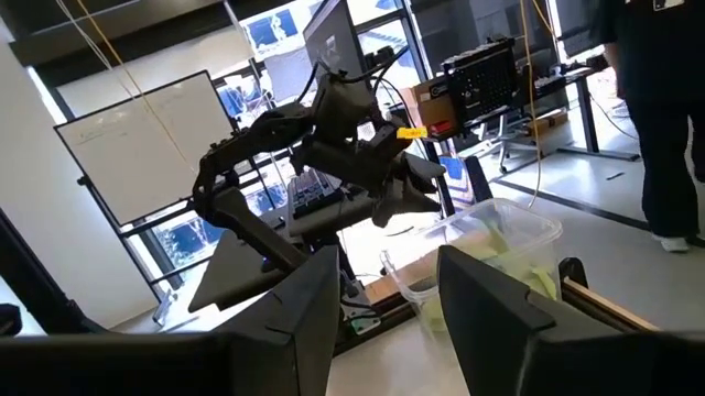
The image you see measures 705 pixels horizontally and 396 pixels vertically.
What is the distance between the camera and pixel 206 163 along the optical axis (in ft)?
1.946

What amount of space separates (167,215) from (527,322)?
360.6 centimetres

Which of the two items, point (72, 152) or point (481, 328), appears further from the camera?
point (72, 152)

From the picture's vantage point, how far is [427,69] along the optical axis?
11.989 ft

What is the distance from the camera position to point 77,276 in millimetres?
3124

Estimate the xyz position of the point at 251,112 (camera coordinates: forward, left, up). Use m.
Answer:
(3.378, 1.016, 0.806)

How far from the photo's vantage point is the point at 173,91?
9.673 ft

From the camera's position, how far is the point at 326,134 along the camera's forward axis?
463 millimetres

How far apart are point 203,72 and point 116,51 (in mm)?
814

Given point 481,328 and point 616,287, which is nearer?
point 481,328

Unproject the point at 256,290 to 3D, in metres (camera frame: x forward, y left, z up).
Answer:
(0.939, 0.271, -0.244)

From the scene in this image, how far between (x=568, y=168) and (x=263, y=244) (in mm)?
3067

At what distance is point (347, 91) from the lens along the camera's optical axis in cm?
44.3

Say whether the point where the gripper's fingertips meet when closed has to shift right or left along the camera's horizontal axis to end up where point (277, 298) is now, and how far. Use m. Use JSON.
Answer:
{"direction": "left", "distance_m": 0.027}

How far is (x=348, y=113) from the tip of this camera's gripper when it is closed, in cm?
35.7

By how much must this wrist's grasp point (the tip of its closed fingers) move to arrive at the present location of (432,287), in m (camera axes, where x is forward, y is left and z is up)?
(0.441, -0.102, -0.119)

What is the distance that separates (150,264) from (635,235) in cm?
370.9

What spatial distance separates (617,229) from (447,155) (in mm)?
1254

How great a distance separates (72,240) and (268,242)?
11.055 feet

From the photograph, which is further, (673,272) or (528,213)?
(673,272)

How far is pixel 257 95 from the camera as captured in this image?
3365mm

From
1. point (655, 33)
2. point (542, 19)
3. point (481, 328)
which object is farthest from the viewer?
point (542, 19)

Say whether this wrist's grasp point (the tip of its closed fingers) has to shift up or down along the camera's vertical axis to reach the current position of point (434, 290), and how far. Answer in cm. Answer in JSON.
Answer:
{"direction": "down", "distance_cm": 11.4}

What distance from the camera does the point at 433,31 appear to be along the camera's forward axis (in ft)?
11.716

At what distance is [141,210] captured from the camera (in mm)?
3063

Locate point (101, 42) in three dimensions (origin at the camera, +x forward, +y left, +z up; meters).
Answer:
(3.006, 2.184, 1.321)

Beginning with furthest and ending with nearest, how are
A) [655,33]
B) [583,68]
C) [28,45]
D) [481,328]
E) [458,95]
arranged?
[28,45] > [583,68] > [458,95] > [655,33] > [481,328]
